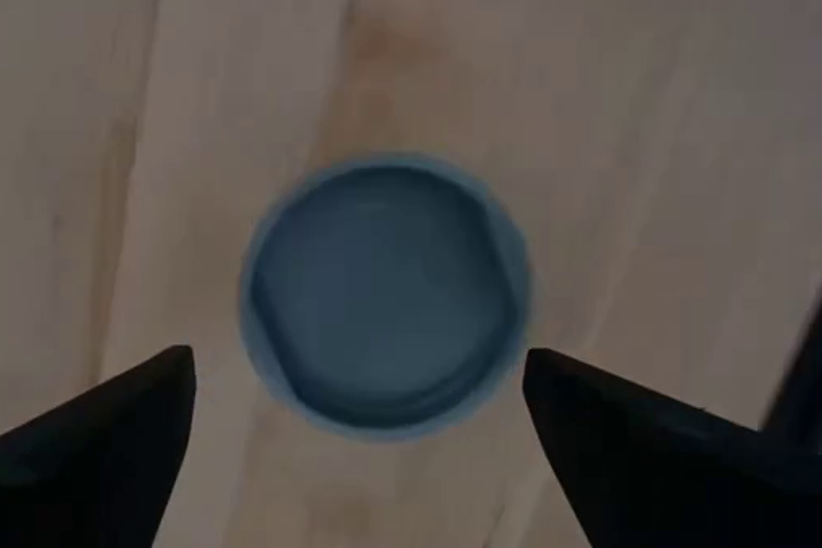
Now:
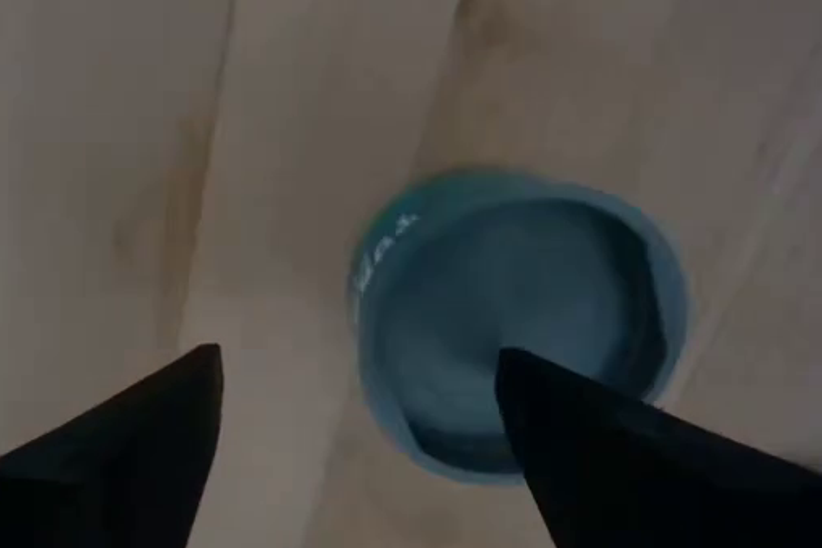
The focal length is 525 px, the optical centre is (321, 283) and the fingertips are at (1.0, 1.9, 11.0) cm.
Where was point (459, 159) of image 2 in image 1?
[347, 155]
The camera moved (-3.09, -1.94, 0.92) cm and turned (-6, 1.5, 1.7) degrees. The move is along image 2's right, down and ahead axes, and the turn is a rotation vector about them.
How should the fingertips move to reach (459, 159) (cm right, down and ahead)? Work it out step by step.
In image 1: (347, 155)
Lens distortion: small
Corrected for the turn = (347, 155) rotated by (6, -1.5, -1.7) degrees = (329, 95)
Parallax in x = 329 − 459 = -130 px
Pixels from centre = 329 − 321 = 8 px
Depth = (focal length × move right − pixels from centre × move ahead) / parallax = (525 × (-3.09) − 8 × 0.92) / (-130) = (-1622.25 − 7.36) / (-130) = -1629.61 / (-130) = 12.5 cm
Right of the camera = (x − centre x) × depth / focal length = (459 − 321) × 12.5 / 525 = 3.3 cm
Down from the camera = (y − centre y) × depth / focal length = (159 − 283) × 12.5 / 525 = -3.0 cm
From the fingertips = (right, down, depth) − fingertips = (3.3, -3.0, 12.5) − (1.0, 1.9, 11.0) = (2.3, -4.9, 1.5) cm
Between the fingers? no
